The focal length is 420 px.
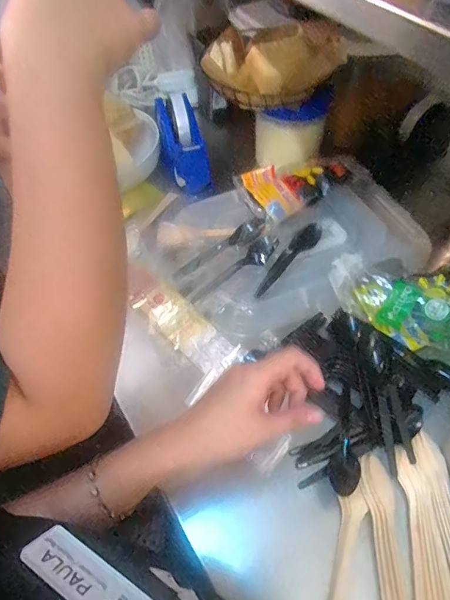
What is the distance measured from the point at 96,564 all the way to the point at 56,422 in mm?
90

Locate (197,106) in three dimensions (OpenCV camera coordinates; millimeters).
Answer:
(-54, -375, 810)

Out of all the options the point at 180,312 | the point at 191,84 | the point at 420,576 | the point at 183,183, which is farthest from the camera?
the point at 191,84

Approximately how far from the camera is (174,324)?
51.2 centimetres

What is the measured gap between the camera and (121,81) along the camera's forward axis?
2.726 ft

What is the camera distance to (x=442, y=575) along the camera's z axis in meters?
0.37

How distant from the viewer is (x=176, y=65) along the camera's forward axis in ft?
2.63

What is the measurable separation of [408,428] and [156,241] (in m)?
0.40

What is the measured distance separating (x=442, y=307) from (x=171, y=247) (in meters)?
0.36

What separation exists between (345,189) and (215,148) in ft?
1.00

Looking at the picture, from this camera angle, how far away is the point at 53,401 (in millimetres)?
268

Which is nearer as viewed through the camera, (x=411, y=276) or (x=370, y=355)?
(x=370, y=355)

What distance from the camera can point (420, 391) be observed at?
0.47 m

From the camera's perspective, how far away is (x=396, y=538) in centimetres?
38.9

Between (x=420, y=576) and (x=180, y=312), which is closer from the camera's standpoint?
(x=420, y=576)

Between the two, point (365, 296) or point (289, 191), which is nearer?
point (365, 296)

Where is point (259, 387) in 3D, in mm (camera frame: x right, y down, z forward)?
(27, 69, 328)

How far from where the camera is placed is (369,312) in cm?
51.3

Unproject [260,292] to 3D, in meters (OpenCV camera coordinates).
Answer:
(0.045, -0.010, 0.526)

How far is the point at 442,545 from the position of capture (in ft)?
1.26

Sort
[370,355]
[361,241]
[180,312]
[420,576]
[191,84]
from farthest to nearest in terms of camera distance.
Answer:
[191,84], [361,241], [180,312], [370,355], [420,576]

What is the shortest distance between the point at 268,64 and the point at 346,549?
55.0 centimetres

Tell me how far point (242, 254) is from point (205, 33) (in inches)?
18.96
